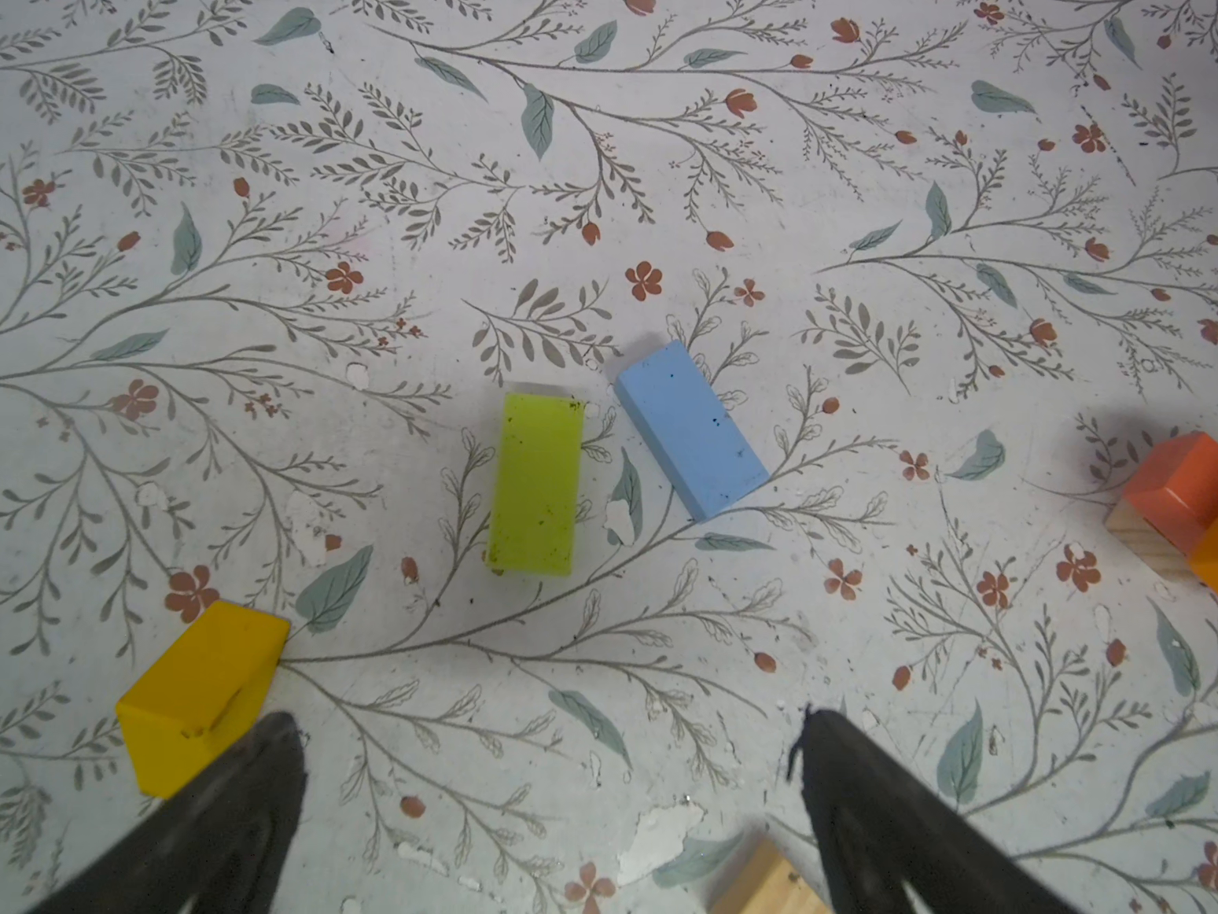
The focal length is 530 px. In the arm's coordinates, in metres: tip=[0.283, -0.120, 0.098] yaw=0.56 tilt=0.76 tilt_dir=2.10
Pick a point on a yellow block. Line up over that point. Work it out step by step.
Yellow block: pixel (190, 705)
Spot straight below the gripper: (545, 681)
Error right in the image ≈ -0.105 m
Error up in the image ≈ -0.003 m
Image right, in the arm's axes = (cos(yaw), sin(yaw)) = (cos(0.56), sin(0.56)) = (0.847, 0.531)
Image up, in the arm's axes = (-sin(yaw), cos(yaw)) = (-0.531, 0.847)
Move = error right × image right + error up × image up = -0.105 × (0.847, 0.531) + (-0.003) × (-0.531, 0.847) = (-0.087, -0.058) m
New position = tip + move = (0.283, -0.120) + (-0.087, -0.058) = (0.196, -0.178) m
Length of the move = √((-0.087)² + (-0.058)²) = 0.105 m
Already lined up (within 0.02 m)? 0.105 ≥ 0.02, so no
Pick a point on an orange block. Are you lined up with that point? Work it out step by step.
Orange block: pixel (1186, 479)
Spot straight below the gripper: (545, 681)
Error right in the image ≈ 0.220 m
Error up in the image ≈ 0.061 m
Image right, in the arm's axes = (cos(yaw), sin(yaw)) = (cos(0.56), sin(0.56)) = (0.847, 0.531)
Image up, in the arm's axes = (-sin(yaw), cos(yaw)) = (-0.531, 0.847)
Move = error right × image right + error up × image up = 0.220 × (0.847, 0.531) + 0.061 × (-0.531, 0.847) = (0.154, 0.168) m
New position = tip + move = (0.283, -0.120) + (0.154, 0.168) = (0.437, 0.048) m
Length of the move = √(0.154² + 0.168²) = 0.228 m
Lined up (within 0.02 m)? 0.228 ≥ 0.02, so no
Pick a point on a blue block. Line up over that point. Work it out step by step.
Blue block: pixel (699, 447)
Spot straight below the gripper: (545, 681)
Error right in the image ≈ 0.056 m
Error up in the image ≈ 0.076 m
Image right, in the arm's axes = (cos(yaw), sin(yaw)) = (cos(0.56), sin(0.56)) = (0.847, 0.531)
Image up, in the arm's axes = (-sin(yaw), cos(yaw)) = (-0.531, 0.847)
Move = error right × image right + error up × image up = 0.056 × (0.847, 0.531) + 0.076 × (-0.531, 0.847) = (0.007, 0.094) m
New position = tip + move = (0.283, -0.120) + (0.007, 0.094) = (0.290, -0.026) m
Length of the move = √(0.007² + 0.094²) = 0.094 m
Already lined up (within 0.02 m)? 0.094 ≥ 0.02, so no
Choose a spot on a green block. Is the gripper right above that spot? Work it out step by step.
Green block: pixel (531, 535)
Spot straight below the gripper: (545, 681)
Error right in the image ≈ -0.005 m
Error up in the image ≈ 0.046 m
Image right, in the arm's axes = (cos(yaw), sin(yaw)) = (cos(0.56), sin(0.56)) = (0.847, 0.531)
Image up, in the arm's axes = (-sin(yaw), cos(yaw)) = (-0.531, 0.847)
Move = error right × image right + error up × image up = -0.005 × (0.847, 0.531) + 0.046 × (-0.531, 0.847) = (-0.029, 0.036) m
New position = tip + move = (0.283, -0.120) + (-0.029, 0.036) = (0.254, -0.084) m
Length of the move = √((-0.029)² + 0.036²) = 0.046 m
Lined up (within 0.02 m)? 0.046 ≥ 0.02, so no
